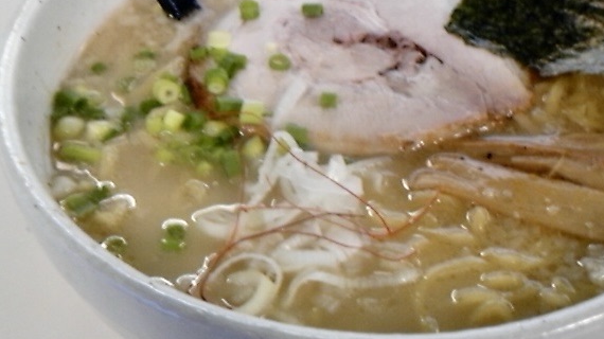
How far would I have to move to get from the sliced chashu pork at [371, 60] to the bamboo shoot strip at [557, 204] in a straight line (cm)? Roughly is fine. -> 8 cm
Can you tell me whether the bamboo shoot strip at [557, 204] or the sliced chashu pork is closer to the camera? -> The bamboo shoot strip
